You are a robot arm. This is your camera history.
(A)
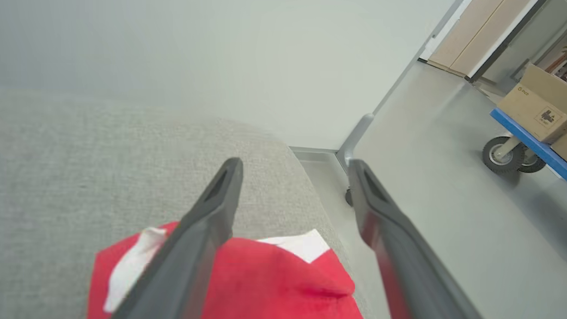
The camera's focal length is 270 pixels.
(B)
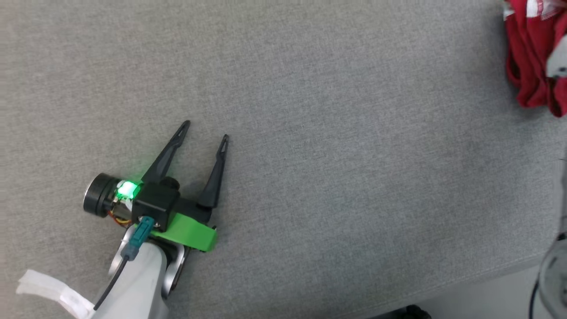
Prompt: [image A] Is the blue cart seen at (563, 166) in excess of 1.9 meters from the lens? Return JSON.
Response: {"estimate": false}

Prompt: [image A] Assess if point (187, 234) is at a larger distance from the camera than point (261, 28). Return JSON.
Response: {"estimate": false}

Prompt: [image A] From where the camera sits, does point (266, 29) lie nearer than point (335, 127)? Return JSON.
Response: {"estimate": true}

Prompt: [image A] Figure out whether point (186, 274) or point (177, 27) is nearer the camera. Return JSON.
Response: {"estimate": "point (186, 274)"}

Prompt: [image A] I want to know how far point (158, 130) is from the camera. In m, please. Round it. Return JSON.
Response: {"estimate_m": 0.27}

